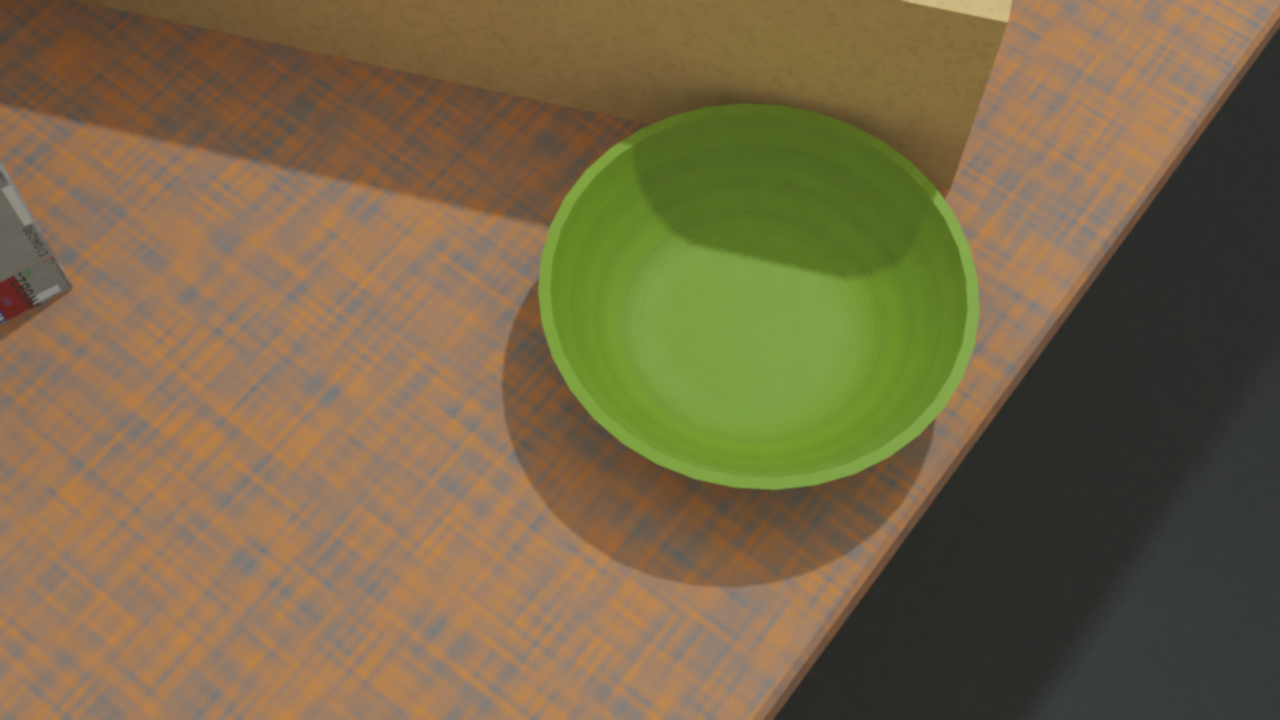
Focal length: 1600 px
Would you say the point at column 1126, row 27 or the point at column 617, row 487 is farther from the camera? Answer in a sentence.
Of the point at column 1126, row 27 and the point at column 617, row 487, the camera is farther from the point at column 1126, row 27.
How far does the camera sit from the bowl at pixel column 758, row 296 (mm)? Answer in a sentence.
As far as I can tell, the bowl at pixel column 758, row 296 is 437 millimetres from the camera.
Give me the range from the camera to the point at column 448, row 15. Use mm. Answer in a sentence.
Seen from the camera, the point at column 448, row 15 lies at a depth of 445 millimetres.
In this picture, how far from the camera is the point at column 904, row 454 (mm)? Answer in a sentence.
Measured from the camera, the point at column 904, row 454 is 421 millimetres away.
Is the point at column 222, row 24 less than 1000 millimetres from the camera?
Yes
